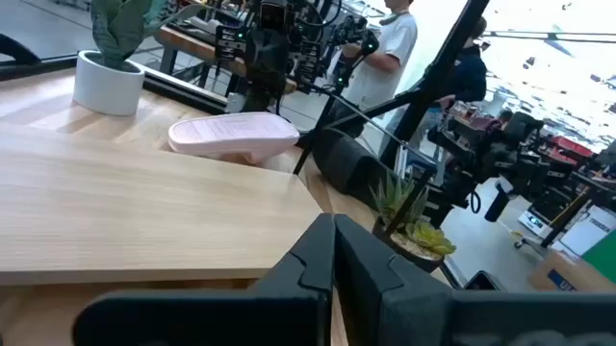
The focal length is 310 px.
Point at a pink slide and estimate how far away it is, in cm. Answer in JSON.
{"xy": [255, 135], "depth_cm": 53.7}
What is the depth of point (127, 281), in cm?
22.4
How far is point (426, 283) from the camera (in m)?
0.06
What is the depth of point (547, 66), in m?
3.86
